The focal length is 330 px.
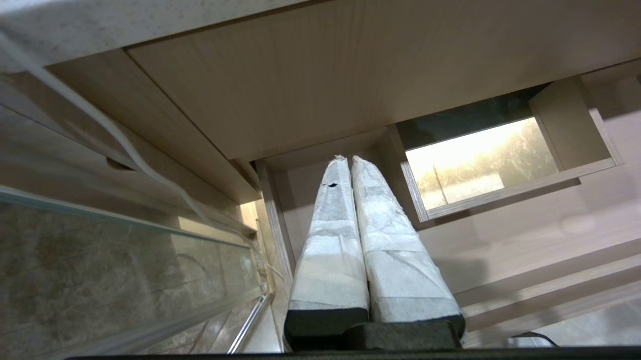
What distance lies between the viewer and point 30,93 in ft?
0.696

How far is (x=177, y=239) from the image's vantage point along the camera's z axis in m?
0.451

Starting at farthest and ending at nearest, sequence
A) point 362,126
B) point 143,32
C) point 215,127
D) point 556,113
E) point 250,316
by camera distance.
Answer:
point 250,316 → point 556,113 → point 362,126 → point 215,127 → point 143,32

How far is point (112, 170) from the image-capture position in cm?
30.4

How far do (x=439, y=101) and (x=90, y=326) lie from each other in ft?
1.663

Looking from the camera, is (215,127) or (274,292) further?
(274,292)

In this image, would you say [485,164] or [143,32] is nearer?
[143,32]

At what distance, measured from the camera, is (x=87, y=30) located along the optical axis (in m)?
0.183

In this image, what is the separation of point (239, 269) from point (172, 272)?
0.294 m

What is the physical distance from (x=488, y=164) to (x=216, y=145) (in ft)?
2.039

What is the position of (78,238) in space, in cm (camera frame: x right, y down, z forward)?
(-20.2, 4.5, 27.7)

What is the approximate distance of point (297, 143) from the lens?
1.630 ft

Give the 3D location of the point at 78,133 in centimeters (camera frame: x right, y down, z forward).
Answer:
(-18.4, -4.1, 25.4)

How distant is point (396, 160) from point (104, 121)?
1.569ft

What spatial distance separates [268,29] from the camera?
258mm

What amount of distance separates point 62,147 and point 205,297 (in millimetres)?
311

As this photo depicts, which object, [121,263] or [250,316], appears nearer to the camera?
[121,263]

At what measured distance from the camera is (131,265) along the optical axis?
13.37 inches

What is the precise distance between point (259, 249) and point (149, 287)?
1.658 ft

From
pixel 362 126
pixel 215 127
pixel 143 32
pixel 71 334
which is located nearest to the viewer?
pixel 143 32

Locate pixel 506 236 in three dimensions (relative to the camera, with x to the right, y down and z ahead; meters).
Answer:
(0.408, 0.109, 0.692)

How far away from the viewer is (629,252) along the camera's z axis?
624 mm

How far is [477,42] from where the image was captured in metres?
0.361
